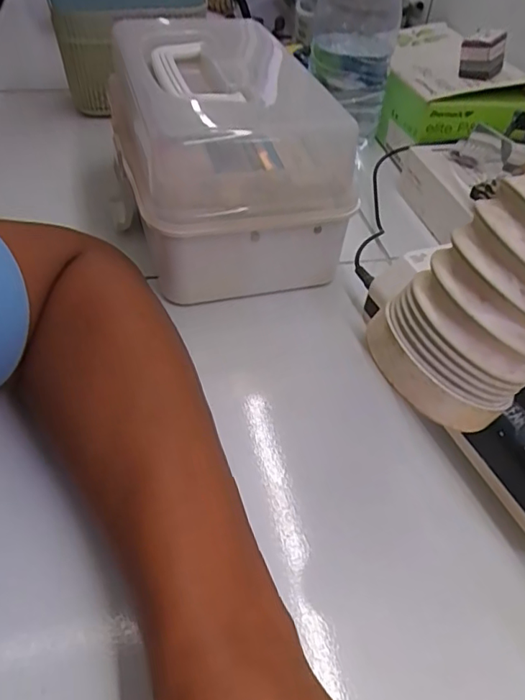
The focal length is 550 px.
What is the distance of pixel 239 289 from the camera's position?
1.340 feet

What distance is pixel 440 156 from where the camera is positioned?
52.6 centimetres

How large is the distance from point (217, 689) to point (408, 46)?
0.67 m

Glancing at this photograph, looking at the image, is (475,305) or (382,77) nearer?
(475,305)

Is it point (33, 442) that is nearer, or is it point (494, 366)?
point (494, 366)

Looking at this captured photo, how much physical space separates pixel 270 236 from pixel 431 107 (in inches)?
10.18

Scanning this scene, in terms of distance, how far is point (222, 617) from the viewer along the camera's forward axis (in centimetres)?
19.8

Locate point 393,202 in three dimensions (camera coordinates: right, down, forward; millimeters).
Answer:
(143, -161, 593)

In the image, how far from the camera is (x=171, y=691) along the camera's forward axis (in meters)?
0.18

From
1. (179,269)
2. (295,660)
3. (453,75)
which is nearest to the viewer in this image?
(295,660)

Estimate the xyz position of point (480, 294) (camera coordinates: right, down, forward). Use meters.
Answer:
(0.074, -0.019, 0.185)

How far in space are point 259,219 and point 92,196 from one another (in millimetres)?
333

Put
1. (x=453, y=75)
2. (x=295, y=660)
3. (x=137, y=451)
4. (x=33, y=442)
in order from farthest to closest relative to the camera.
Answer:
1. (x=453, y=75)
2. (x=33, y=442)
3. (x=137, y=451)
4. (x=295, y=660)

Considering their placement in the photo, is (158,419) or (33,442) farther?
(33,442)

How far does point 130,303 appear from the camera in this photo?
29.4 cm

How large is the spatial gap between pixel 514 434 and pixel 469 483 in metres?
0.05

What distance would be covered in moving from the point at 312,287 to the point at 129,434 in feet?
0.73

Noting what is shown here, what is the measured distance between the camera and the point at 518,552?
284 mm

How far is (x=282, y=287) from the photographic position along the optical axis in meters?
0.42

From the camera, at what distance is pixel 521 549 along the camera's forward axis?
284mm

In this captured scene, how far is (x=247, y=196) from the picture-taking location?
361mm

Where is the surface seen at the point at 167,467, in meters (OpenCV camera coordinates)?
(-0.042, 0.052, 0.242)

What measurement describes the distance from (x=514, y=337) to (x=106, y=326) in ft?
0.63
